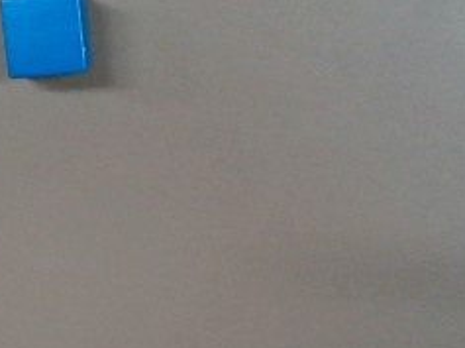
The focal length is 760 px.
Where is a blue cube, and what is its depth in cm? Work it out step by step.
Position in the image: (42, 24)
Edge pixels: (5, 38), (87, 30)
Size in pixels = √((87 - 5)² + (38 - 30)²) = 82 px
Physical size ≈ 5.1 cm
Distance = focal length · physical size / size in pixels = 760 · 5.1 / 82 = 47.3 cm
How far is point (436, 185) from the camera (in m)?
0.541
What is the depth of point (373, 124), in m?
0.528
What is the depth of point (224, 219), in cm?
55.2
